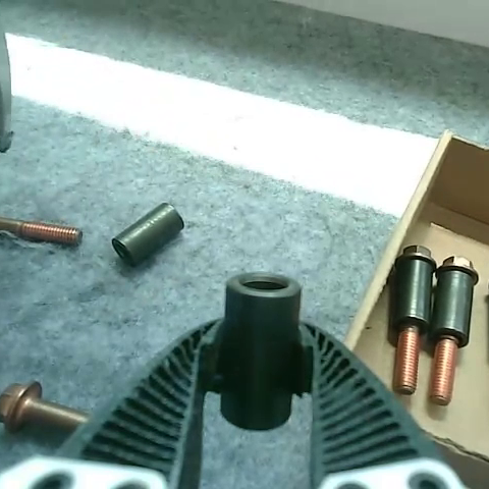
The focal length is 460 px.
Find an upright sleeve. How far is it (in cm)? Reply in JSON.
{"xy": [262, 306], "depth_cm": 11.2}
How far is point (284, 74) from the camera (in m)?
0.35
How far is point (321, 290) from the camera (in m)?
0.24
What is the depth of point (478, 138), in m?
0.32
